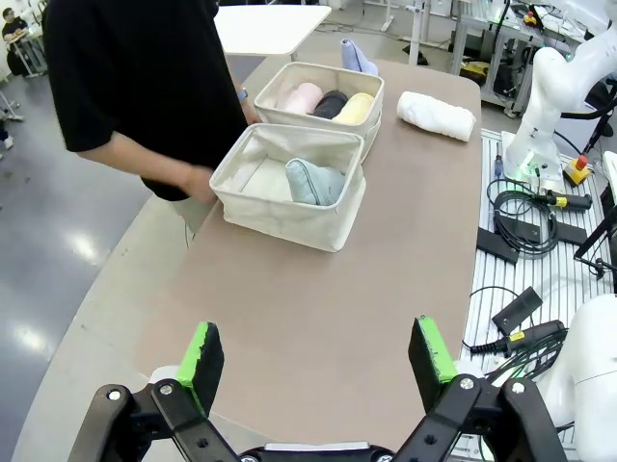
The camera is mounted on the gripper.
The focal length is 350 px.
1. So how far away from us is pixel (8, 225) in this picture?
2069 mm
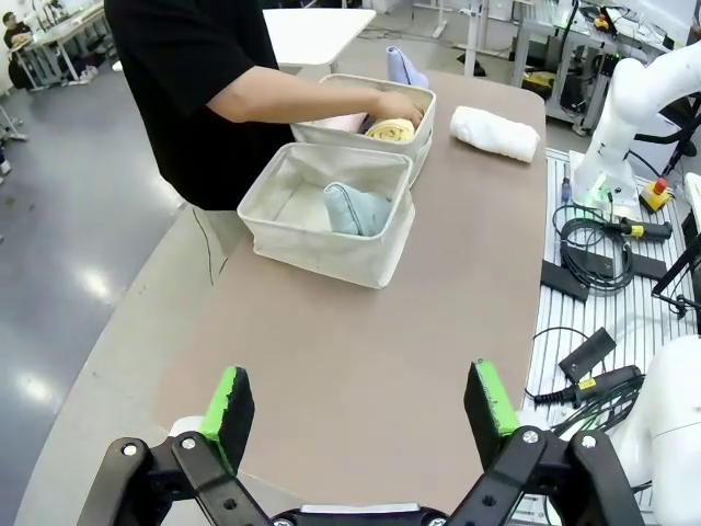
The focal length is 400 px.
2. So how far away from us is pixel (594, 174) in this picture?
936 mm
